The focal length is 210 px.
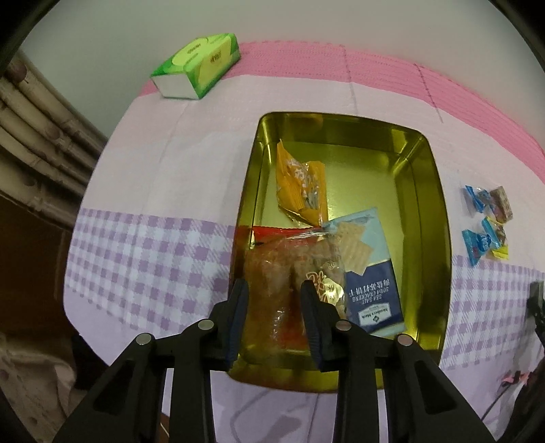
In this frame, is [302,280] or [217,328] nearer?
[217,328]

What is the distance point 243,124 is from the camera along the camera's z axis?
24.6cm

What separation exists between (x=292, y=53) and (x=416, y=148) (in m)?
0.291

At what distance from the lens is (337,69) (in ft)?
0.869

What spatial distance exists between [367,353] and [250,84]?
351 millimetres

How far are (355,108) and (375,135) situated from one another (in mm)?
80

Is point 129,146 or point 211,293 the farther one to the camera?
point 129,146

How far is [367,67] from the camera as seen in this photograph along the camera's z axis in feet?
0.860

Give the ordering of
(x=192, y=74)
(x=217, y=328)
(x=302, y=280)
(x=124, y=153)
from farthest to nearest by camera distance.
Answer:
(x=124, y=153), (x=192, y=74), (x=302, y=280), (x=217, y=328)

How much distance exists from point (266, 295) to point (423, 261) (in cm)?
16.3

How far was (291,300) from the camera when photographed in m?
0.144

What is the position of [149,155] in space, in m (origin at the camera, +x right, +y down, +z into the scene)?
(-0.181, -0.111, 0.255)

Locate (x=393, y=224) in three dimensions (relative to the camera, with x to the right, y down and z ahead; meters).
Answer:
(0.125, -0.007, 0.194)

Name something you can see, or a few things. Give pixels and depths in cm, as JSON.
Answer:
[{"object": "blue soda cracker pack", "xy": [366, 269], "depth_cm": 16.9}, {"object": "orange wrapper", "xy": [301, 183], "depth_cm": 17.6}, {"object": "gold rectangular metal tin", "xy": [439, 239], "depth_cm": 15.0}]

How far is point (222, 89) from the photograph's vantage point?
27.5 centimetres

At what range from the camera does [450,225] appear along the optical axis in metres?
0.184

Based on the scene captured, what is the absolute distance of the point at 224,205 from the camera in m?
0.216

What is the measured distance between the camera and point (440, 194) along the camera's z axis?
5.81 inches
